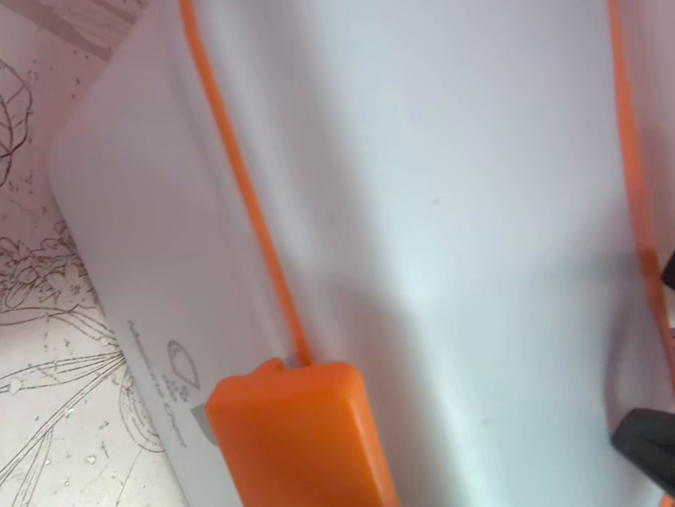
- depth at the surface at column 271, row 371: 9.4 cm
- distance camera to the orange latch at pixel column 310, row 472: 8.9 cm
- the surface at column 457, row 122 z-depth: 10.4 cm
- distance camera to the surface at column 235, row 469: 9.3 cm
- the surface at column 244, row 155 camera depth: 8.9 cm
